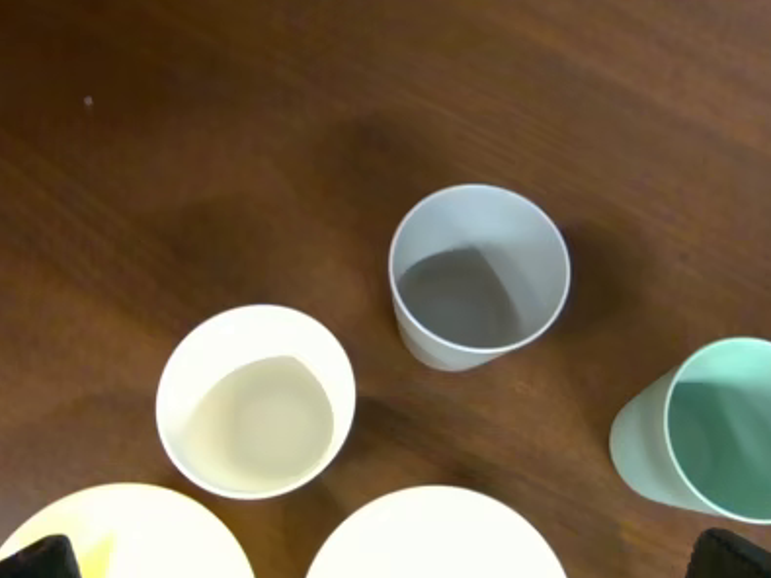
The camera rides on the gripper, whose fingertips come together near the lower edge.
Which way is the green cup seen at <730, 432>, left or right of the gripper jaws? Answer in a sentence.

In this image, the green cup seen at <730, 432> sits on the gripper's right.

The white cup seen at <479, 252> sits on which side of the fingers, left or right? Answer in a sentence.

To center on the white cup seen at <479, 252>, the arm must translate right.

Going 10 inches along the direction the fingers point: short of the green cup seen at <730, 432> still?

no

